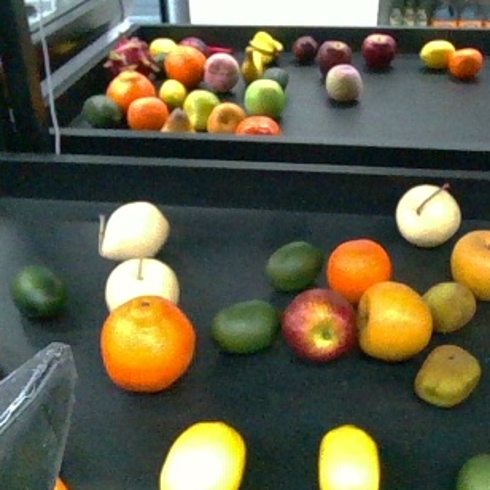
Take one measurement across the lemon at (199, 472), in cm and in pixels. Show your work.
Physical size ~ 7.1 cm
Opposite edges: (161, 472), (244, 472)
Size in pixels = 244 - 161 = 83 px
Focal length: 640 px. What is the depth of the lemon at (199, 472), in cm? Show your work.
Depth = focal length * physical size / size in pixels = 640 * 7.1 / 83 = 54.7 cm
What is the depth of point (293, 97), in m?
1.462
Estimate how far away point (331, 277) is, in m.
0.791
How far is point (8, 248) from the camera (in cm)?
91.4
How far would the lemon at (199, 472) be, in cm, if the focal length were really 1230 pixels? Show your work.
Depth = focal length * physical size / size in pixels = 1230 * 7.1 / 83 = 105.2 cm
